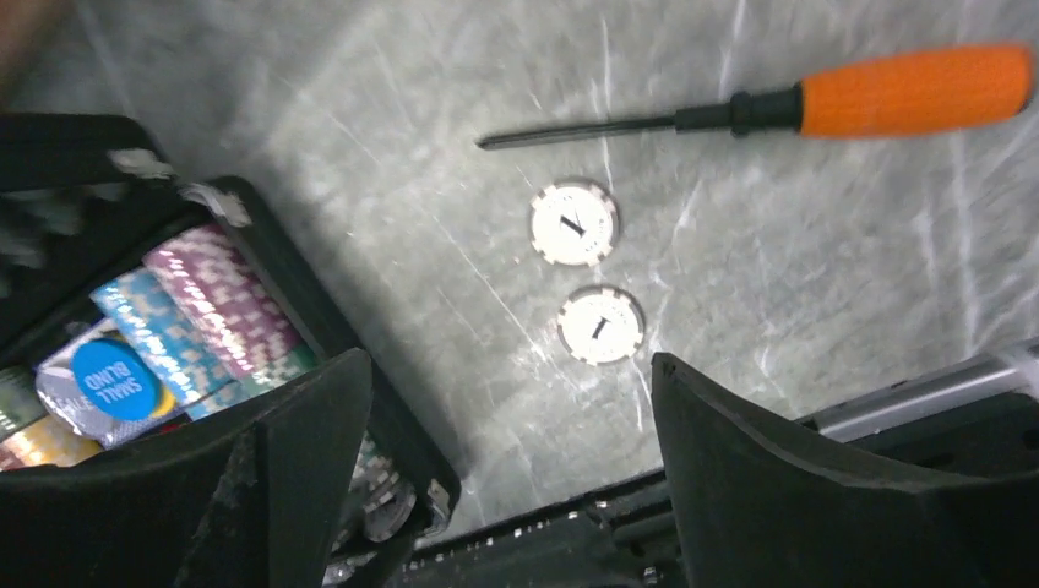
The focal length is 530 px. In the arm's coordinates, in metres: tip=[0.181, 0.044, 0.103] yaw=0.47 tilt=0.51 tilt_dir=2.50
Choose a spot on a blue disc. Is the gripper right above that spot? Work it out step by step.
Blue disc: at (117, 380)
Spot straight below the gripper: (570, 247)
Error right in the picture ≈ -0.235 m
Error up in the picture ≈ -0.078 m
Picture right, in the arm's axes = (cos(yaw), sin(yaw)) = (cos(0.47), sin(0.47)) = (0.892, 0.453)
Picture up, in the arm's axes = (-sin(yaw), cos(yaw)) = (-0.453, 0.892)
Move = error right × picture right + error up × picture up = -0.235 × (0.892, 0.453) + (-0.078) × (-0.453, 0.892) = (-0.174, -0.176) m
Goal = tip + move = (0.181, 0.044) + (-0.174, -0.176) = (0.007, -0.132) m
Distance to move = √((-0.174)² + (-0.176)²) = 0.247 m
Lined up (within 0.02 m)? 0.247 ≥ 0.02, so no
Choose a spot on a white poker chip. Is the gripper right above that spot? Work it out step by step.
White poker chip: at (575, 219)
Spot straight below the gripper: (570, 247)
Error right in the picture ≈ 0.002 m
Error up in the picture ≈ 0.013 m
Picture right, in the arm's axes = (cos(yaw), sin(yaw)) = (cos(0.47), sin(0.47)) = (0.892, 0.453)
Picture up, in the arm's axes = (-sin(yaw), cos(yaw)) = (-0.453, 0.892)
Move = error right × picture right + error up × picture up = 0.002 × (0.892, 0.453) + 0.013 × (-0.453, 0.892) = (-0.004, 0.013) m
Goal = tip + move = (0.181, 0.044) + (-0.004, 0.013) = (0.177, 0.057) m
Distance to move = √((-0.004)² + 0.013²) = 0.014 m
Lined up (within 0.02 m)? 0.014 < 0.02, so yes
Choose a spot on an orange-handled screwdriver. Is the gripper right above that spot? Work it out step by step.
Orange-handled screwdriver: at (950, 88)
Spot straight below the gripper: (570, 247)
Error right in the picture ≈ 0.122 m
Error up in the picture ≈ 0.068 m
Picture right, in the arm's axes = (cos(yaw), sin(yaw)) = (cos(0.47), sin(0.47)) = (0.892, 0.453)
Picture up, in the arm's axes = (-sin(yaw), cos(yaw)) = (-0.453, 0.892)
Move = error right × picture right + error up × picture up = 0.122 × (0.892, 0.453) + 0.068 × (-0.453, 0.892) = (0.078, 0.116) m
Goal = tip + move = (0.181, 0.044) + (0.078, 0.116) = (0.259, 0.160) m
Distance to move = √(0.078² + 0.116²) = 0.140 m
Lined up (within 0.02 m)? 0.140 ≥ 0.02, so no
